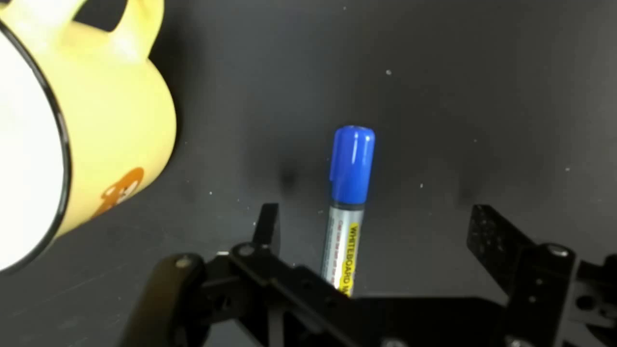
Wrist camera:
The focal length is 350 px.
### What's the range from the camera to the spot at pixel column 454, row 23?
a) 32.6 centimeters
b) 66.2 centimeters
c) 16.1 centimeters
c)

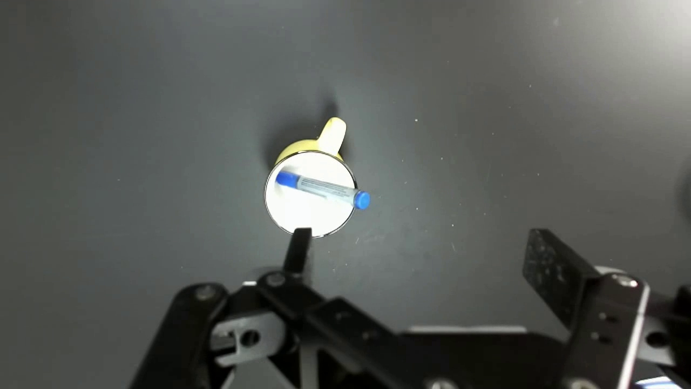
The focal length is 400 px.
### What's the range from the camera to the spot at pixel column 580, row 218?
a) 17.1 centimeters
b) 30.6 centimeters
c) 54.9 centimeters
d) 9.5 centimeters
c)

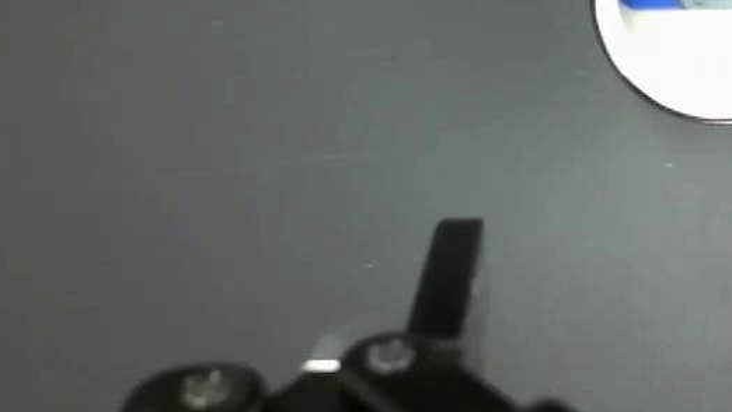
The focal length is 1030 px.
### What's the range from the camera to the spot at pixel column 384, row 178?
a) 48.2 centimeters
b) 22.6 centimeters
a)

